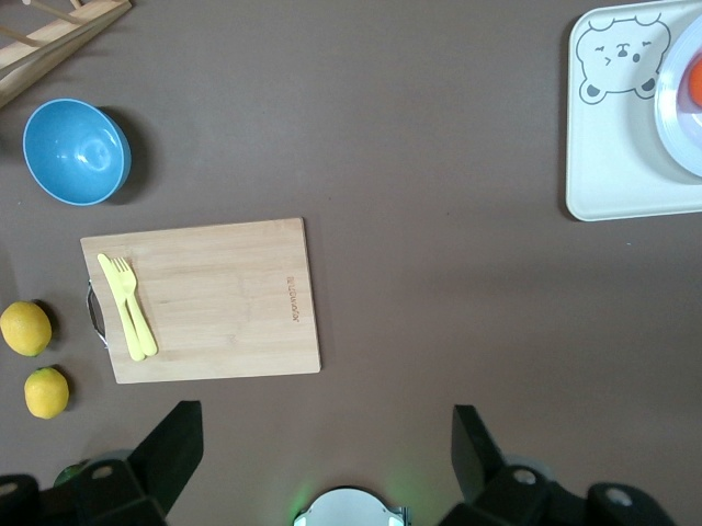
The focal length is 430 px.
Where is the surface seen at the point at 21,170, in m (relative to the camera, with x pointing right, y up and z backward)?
(-0.482, 0.141, -0.610)

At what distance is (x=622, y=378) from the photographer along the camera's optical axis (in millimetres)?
646

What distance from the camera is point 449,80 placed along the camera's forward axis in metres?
0.558

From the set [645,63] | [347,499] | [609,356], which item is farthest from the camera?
[347,499]

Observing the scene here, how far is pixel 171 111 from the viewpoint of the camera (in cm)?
58.1

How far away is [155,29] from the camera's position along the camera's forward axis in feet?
1.826

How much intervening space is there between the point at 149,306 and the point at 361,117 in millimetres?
417

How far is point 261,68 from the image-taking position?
56.3 cm

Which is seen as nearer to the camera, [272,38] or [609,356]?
[272,38]

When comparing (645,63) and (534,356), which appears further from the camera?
(534,356)

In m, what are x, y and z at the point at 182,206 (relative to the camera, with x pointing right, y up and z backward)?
(-0.248, 0.089, -0.612)

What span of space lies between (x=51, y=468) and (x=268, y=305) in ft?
1.659

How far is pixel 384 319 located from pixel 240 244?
237 mm

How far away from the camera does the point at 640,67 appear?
542 mm

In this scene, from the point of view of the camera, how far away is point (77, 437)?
0.715 metres

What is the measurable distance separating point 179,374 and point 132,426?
14.2 centimetres

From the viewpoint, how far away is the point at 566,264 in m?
0.608
